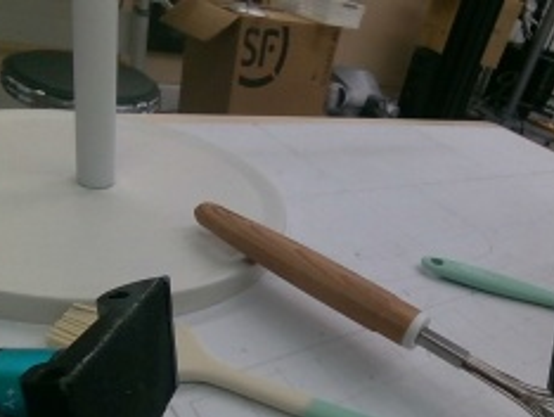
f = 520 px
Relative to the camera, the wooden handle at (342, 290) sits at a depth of 21 cm.
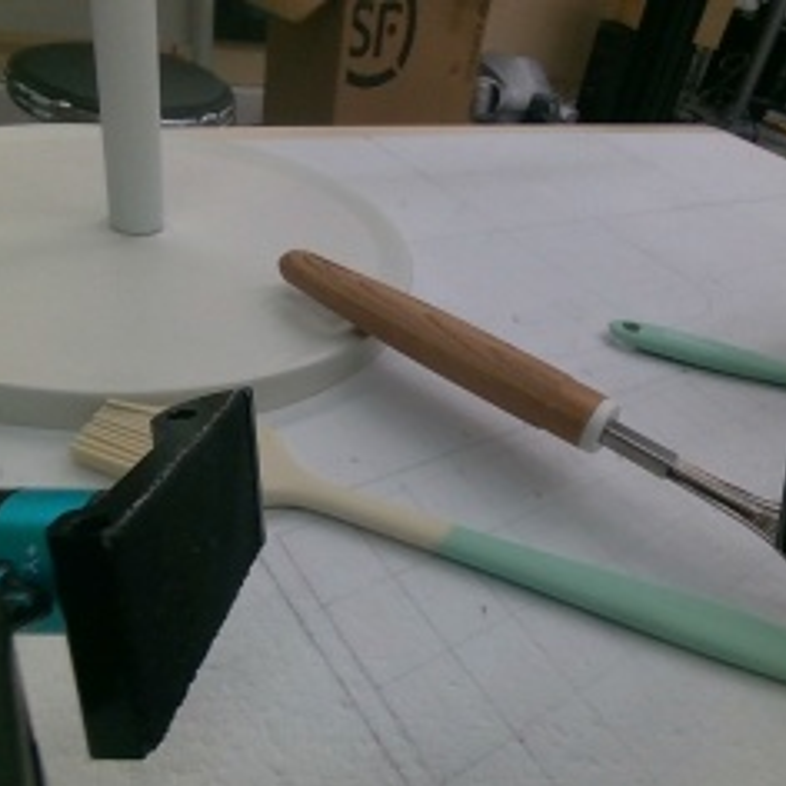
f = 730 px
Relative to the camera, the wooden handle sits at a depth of 22 cm.
